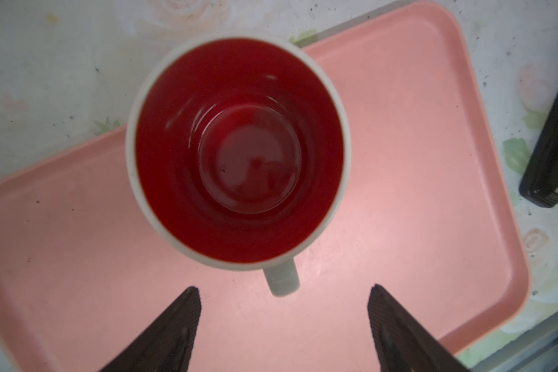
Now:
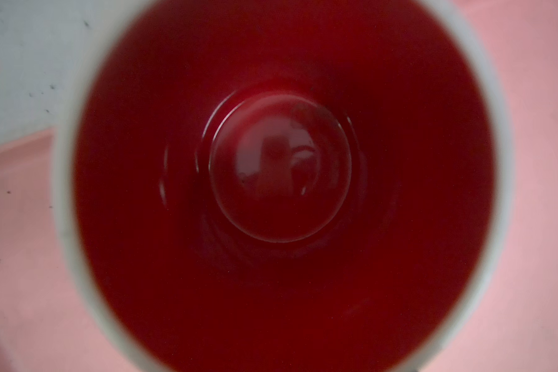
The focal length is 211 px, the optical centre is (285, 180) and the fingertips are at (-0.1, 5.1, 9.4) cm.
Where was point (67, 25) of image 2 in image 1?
[82, 71]
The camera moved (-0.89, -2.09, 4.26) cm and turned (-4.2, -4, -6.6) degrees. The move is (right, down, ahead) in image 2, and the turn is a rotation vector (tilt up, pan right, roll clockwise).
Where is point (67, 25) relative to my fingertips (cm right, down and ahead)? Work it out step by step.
Match in image 1: (82, 71)
Lens distortion: small
With the camera's turn undone = (82, 71) rotated by (4.2, 4, 6.6) degrees = (115, 36)
Shift in x = 115 - 67 = 48 px
Pixels from centre = 115 - 285 = -170 px
Depth = (focal length * move right - pixels from centre * move ahead) / shift = (211 * (-0.89) - (-170) * 4.26) / 48 = (-187.79 - (-724.2)) / 48 = 536.41 / 48 = 11.2 cm
Right of the camera ≈ -11.6 cm
Down from the camera ≈ -7.7 cm
From the fingertips = (right, down, depth) - fingertips = (-11.6, -7.7, 11.2) - (-0.1, 5.1, 9.4) = (-11.5, -12.8, 1.8) cm
Between the fingers? no
